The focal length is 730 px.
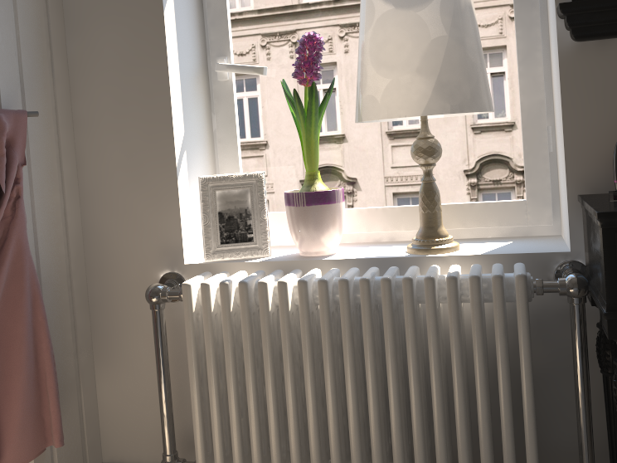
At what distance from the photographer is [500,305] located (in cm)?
156

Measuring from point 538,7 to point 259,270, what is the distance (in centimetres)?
98

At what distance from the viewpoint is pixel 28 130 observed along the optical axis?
5.78 ft

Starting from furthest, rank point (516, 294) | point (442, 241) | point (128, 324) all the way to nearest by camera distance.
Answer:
point (128, 324)
point (442, 241)
point (516, 294)

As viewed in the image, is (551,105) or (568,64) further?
(551,105)

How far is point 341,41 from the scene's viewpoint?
1.98m

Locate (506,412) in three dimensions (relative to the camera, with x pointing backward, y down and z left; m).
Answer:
(-1.59, 0.38, -0.42)

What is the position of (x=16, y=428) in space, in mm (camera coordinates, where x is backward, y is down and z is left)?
(-1699, 443, 662)

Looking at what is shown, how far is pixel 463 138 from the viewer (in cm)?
194

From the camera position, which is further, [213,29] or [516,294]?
[213,29]

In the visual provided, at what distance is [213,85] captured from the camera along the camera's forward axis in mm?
2084

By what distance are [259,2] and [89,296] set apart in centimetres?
94

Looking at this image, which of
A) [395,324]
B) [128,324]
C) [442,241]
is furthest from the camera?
[128,324]

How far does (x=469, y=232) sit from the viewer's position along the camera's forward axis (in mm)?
1980

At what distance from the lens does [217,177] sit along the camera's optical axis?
1.92 meters

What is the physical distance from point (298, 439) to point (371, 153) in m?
0.77

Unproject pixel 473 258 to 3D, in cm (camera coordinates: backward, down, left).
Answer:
(-172, 6, -38)

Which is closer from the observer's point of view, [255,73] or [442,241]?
[442,241]

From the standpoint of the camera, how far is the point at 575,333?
1583mm

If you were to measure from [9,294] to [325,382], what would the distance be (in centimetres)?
75

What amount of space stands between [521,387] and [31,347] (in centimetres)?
114

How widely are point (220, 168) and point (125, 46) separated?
44 cm

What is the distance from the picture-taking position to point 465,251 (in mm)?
1772
